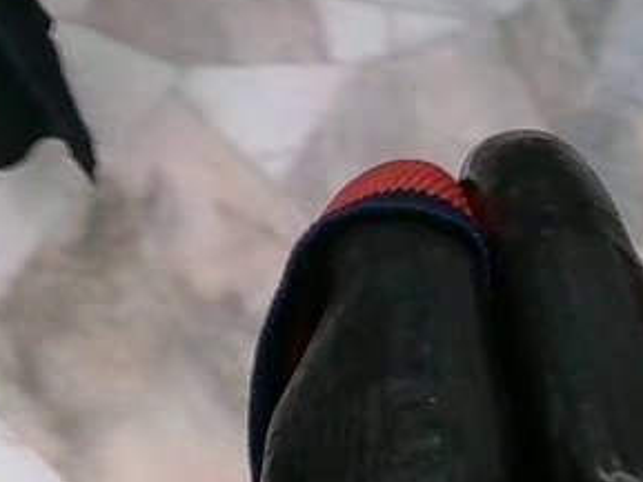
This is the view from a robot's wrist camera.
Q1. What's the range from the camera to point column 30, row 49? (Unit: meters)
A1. It's roughly 0.666 meters from the lens.

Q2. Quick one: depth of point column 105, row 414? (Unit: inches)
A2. Roughly 31.1 inches.

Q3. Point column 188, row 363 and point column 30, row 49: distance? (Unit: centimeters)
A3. Approximately 30.3 centimeters.

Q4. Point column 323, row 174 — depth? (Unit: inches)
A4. The camera is 35.4 inches from point column 323, row 174.

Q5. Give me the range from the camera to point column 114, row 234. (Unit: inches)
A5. 34.8 inches.

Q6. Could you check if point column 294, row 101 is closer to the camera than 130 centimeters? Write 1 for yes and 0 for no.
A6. 1

